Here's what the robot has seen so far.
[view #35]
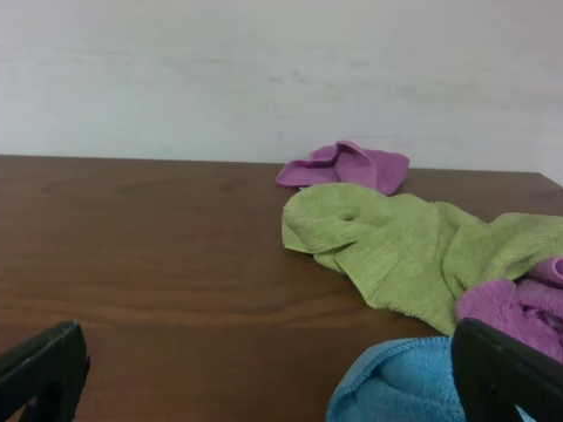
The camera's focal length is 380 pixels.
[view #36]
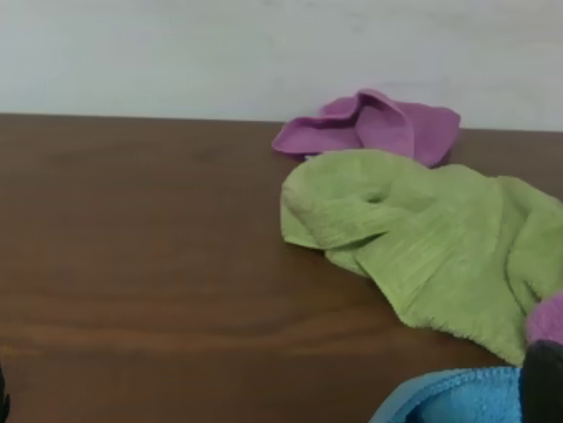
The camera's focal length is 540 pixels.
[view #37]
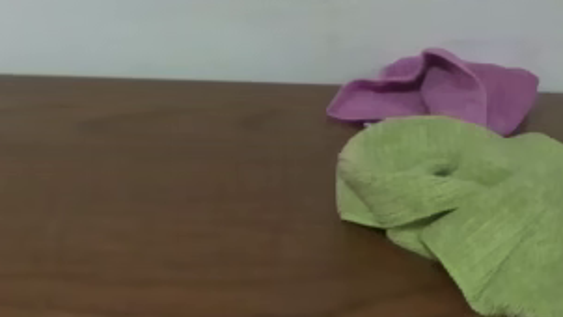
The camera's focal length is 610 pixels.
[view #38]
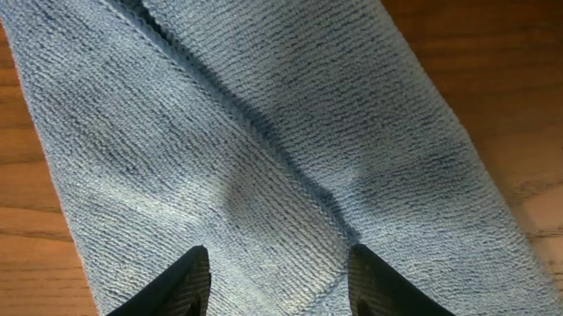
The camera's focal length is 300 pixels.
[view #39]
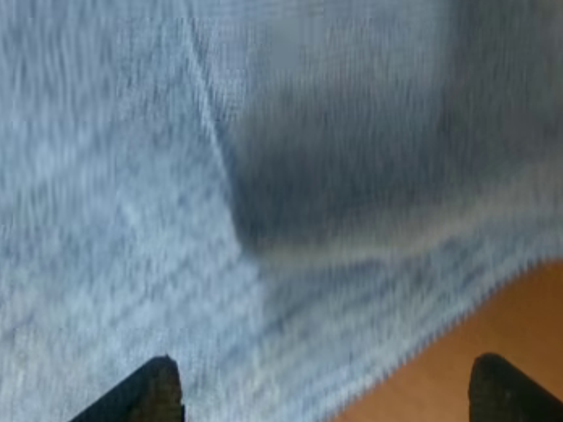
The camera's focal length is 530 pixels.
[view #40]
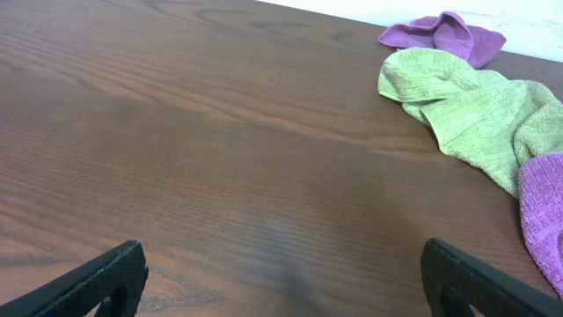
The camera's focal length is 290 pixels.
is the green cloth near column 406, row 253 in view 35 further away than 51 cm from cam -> No
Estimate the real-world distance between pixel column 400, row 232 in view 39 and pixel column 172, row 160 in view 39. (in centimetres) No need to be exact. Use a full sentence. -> The segment joining pixel column 400, row 232 in view 39 and pixel column 172, row 160 in view 39 has a length of 7 cm.
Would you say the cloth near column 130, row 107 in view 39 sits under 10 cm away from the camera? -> No
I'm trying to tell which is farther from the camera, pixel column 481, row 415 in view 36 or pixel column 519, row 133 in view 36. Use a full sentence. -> Between pixel column 481, row 415 in view 36 and pixel column 519, row 133 in view 36, the object deeper in the scene is pixel column 519, row 133 in view 36.
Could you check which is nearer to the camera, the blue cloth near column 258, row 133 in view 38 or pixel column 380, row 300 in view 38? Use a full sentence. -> Between the blue cloth near column 258, row 133 in view 38 and pixel column 380, row 300 in view 38, the lens is nearest to pixel column 380, row 300 in view 38.
